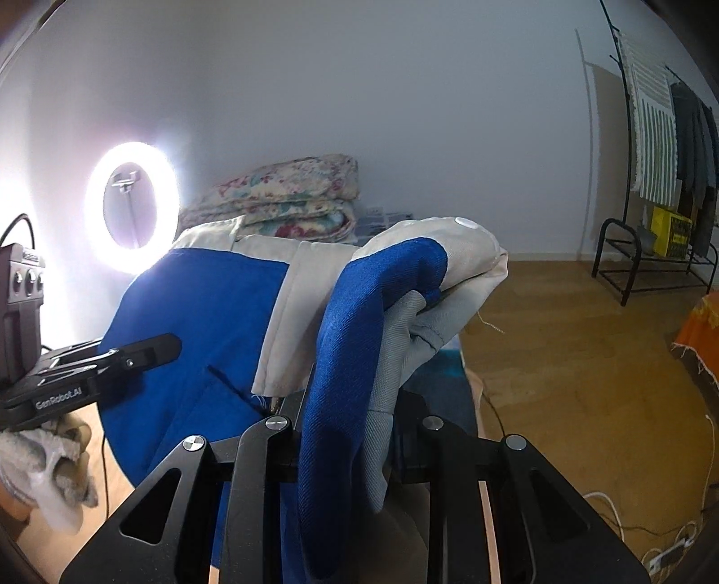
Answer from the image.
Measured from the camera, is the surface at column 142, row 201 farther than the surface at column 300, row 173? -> no
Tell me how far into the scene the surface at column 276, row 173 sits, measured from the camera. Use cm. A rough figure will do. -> 86
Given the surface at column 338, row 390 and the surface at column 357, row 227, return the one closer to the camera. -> surface at column 338, row 390
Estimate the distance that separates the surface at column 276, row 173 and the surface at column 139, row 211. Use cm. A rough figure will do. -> 56
